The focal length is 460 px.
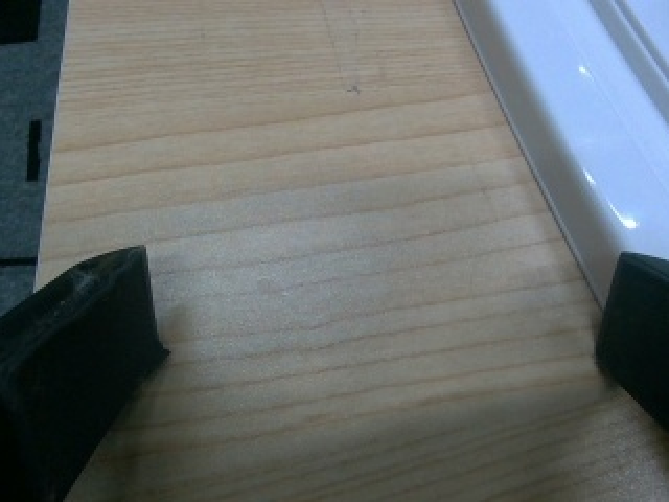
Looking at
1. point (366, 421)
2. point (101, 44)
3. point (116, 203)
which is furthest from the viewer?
point (101, 44)

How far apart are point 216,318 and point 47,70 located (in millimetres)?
1089

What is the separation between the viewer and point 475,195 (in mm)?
116

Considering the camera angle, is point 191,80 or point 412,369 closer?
point 412,369

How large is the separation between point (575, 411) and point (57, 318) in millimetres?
99

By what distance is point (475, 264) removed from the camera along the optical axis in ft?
0.356

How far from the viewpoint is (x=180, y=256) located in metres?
0.109

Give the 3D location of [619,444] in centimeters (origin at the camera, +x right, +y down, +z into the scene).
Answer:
(5.9, 4.0, 9.2)

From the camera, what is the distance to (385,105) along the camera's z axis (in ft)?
0.419

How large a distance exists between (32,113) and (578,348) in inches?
42.06

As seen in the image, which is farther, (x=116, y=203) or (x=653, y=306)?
(x=116, y=203)

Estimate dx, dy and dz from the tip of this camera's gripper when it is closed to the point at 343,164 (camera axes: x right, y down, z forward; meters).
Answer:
(-0.007, -0.030, 0.006)

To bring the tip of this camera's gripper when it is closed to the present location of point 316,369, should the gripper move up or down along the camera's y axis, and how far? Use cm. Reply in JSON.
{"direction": "down", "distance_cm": 1.8}

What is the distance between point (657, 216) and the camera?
4.16 inches

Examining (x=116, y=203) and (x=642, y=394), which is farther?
(x=116, y=203)

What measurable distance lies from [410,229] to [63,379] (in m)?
0.079

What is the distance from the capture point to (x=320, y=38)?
0.138 m

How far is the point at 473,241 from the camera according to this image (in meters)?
0.111

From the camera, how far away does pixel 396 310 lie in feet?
0.340

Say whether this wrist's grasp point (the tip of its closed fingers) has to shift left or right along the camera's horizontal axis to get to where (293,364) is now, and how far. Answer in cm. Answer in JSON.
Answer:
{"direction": "left", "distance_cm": 1.8}

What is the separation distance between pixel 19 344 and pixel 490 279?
0.092 m

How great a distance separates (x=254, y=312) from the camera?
4.07 inches

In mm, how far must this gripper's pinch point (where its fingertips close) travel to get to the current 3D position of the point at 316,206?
24

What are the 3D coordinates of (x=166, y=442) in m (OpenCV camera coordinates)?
(-0.034, 0.039, 0.092)

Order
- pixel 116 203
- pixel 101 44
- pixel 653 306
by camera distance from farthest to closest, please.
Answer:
pixel 101 44, pixel 116 203, pixel 653 306

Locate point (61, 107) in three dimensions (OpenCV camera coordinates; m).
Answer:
(-0.076, -0.040, 0.126)

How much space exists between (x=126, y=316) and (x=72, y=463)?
0.023m
